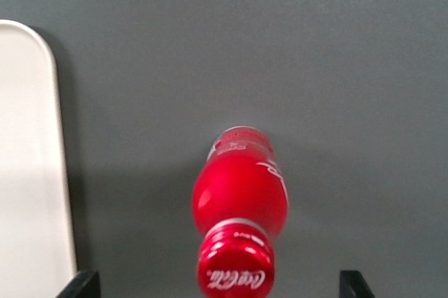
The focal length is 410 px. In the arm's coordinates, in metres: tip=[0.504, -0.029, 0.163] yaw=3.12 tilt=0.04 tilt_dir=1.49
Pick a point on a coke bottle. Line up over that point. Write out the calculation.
Coke bottle: pixel (238, 214)
Where the gripper would land: (215, 277)
Error right in the picture: about 0.010 m
Error up in the picture: about 0.019 m
Picture right, in the arm's axes = (cos(yaw), sin(yaw)) = (cos(3.12), sin(3.12)) = (-1.000, 0.022)
Picture up, in the arm's axes = (-sin(yaw), cos(yaw)) = (-0.022, -1.000)
Move = error right * picture right + error up * picture up = 0.010 * (-1.000, 0.022) + 0.019 * (-0.022, -1.000) = (-0.010, -0.019) m
New position = tip + move = (0.504, -0.029) + (-0.010, -0.019) = (0.494, -0.048) m
Length of the move = sqrt((-0.010)^2 + (-0.019)^2) = 0.021 m
Lined up already (within 0.02 m)? 0.021 >= 0.02, so no
